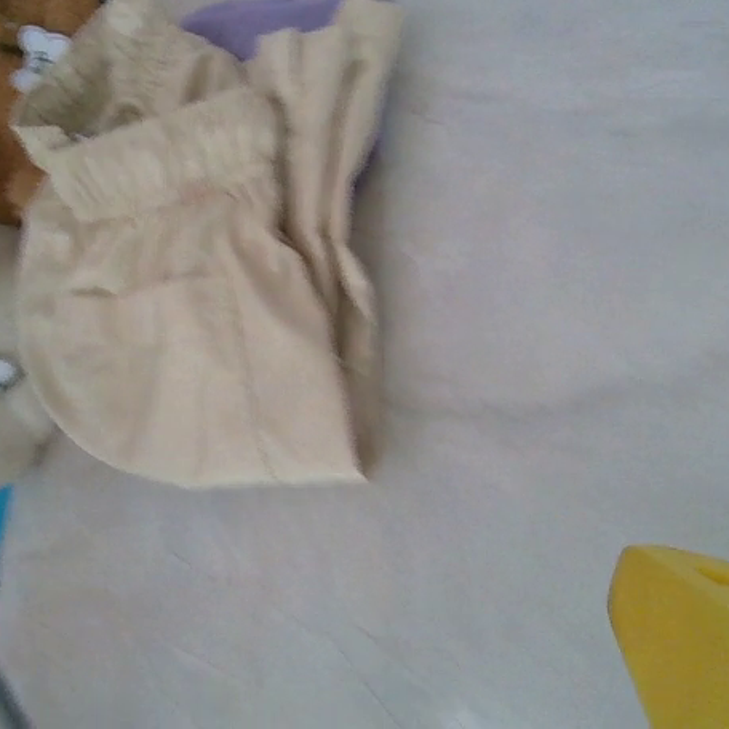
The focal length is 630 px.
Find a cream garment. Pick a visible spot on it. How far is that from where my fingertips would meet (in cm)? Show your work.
Where the fingertips would meet: at (295, 584), depth ≈ 9.3 cm
Cream garment: at (199, 325), depth ≈ 29.2 cm
Ahead = object depth − fingertip depth = 29.2 − 9.3 = 19.9 cm
Right of the fingertips ≈ -4.1 cm
Down from the fingertips ≈ -4.5 cm
Straight-line distance = √(ahead² + right² + down²) = √(19.9² + (-4.1)² + (-4.5)²) = 20.8 cm
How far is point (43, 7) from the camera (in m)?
0.468
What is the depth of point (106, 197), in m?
0.335
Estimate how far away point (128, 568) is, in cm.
42.8
